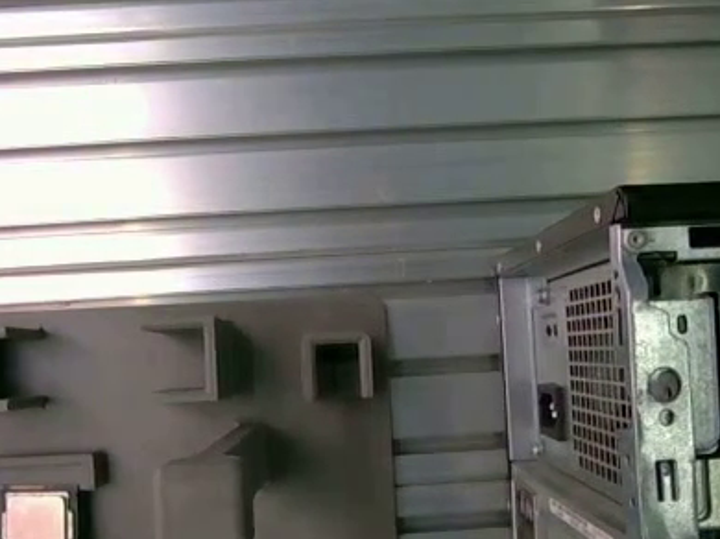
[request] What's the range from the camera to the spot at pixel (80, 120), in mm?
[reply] 384 millimeters
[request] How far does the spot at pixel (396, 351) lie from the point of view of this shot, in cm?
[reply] 37.4 centimeters
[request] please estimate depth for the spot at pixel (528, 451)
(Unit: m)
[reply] 0.355 meters
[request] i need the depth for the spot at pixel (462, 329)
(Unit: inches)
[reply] 14.8 inches
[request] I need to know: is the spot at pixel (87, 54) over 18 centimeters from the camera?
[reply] Yes
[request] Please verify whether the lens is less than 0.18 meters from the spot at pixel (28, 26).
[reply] No
